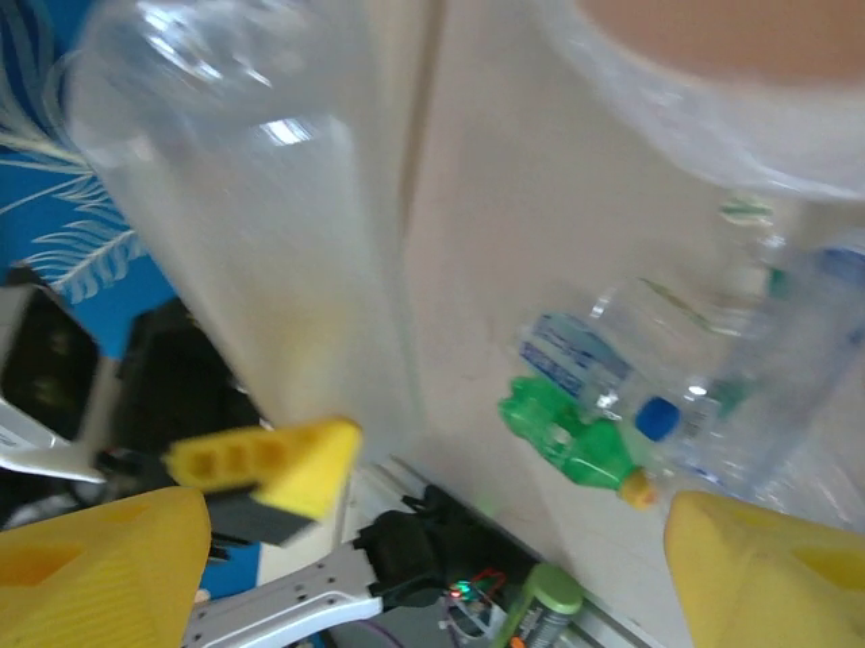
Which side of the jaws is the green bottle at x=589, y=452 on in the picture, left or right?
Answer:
right
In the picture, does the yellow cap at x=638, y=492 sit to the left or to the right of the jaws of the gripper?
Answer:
right
